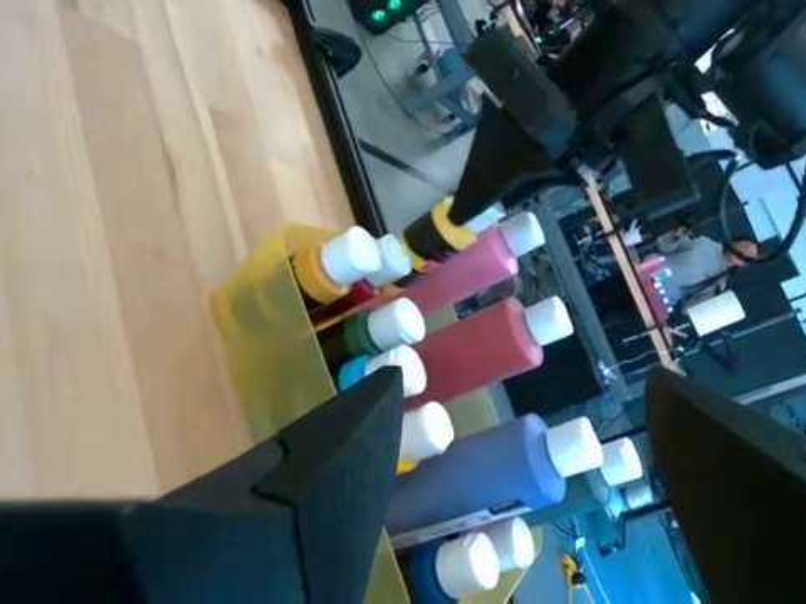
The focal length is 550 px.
Question: If a box is put right beside the yellow bottle seen at (427,433) on its right-hand side in the picture, is it horizontally closer to the white cap seen at (573,445) than the yellow bottle seen at (427,433) is? Answer in JSON.
Answer: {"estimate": "yes"}

Question: Which way, right or left in the image, would the white cap seen at (573,445) be shoved if the yellow bottle seen at (427,433) were pushed straight into it? Answer in JSON.
Answer: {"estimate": "right"}

